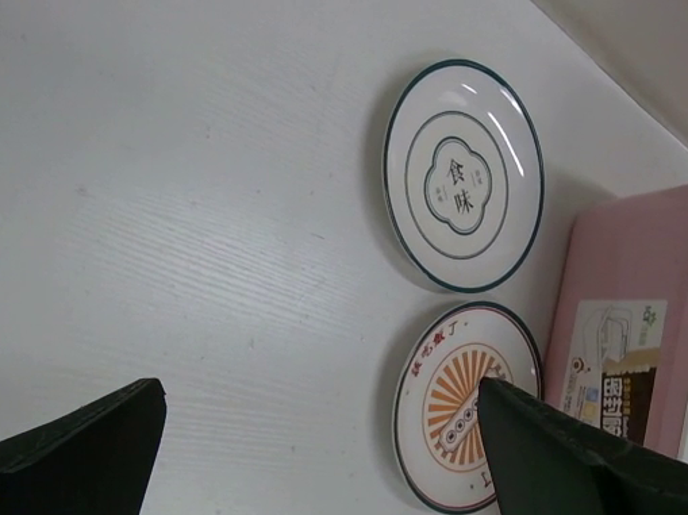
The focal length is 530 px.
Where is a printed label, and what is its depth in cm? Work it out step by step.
Position in the image: (614, 354)
Opposite edges: (569, 356), (654, 372)
Apparent span = sqrt((654 - 569)**2 + (372 - 356)**2) = 86 px
True span ~ 7.4 cm
Distance from the camera = focal length * true span / apparent span = 530 * 7.4 / 86 = 45.6 cm
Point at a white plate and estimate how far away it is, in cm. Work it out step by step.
Position in the image: (461, 168)
Opposite edges: (464, 61), (464, 291)
Apparent span = 291 - 61 = 230 px
True span ~ 17.8 cm
Distance from the camera = focal length * true span / apparent span = 530 * 17.8 / 230 = 41.0 cm
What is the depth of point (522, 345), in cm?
47.3
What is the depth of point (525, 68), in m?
0.47
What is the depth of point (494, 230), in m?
0.46
